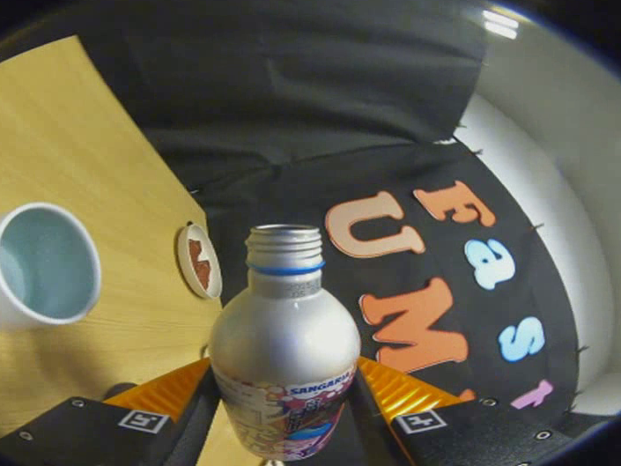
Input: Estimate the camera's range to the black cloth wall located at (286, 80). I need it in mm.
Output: 714
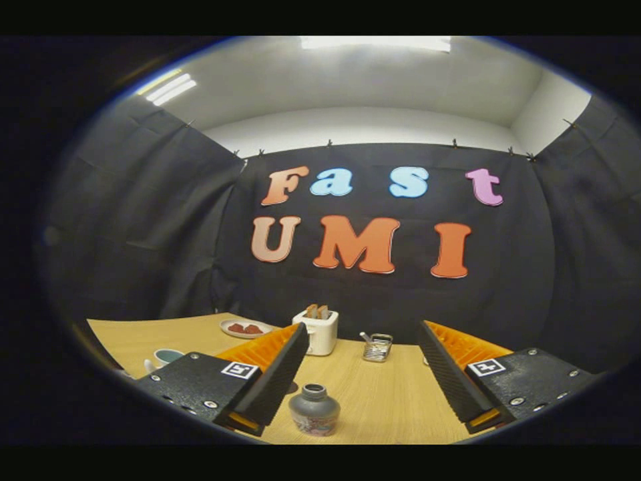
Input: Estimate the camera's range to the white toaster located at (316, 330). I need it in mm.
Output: 644
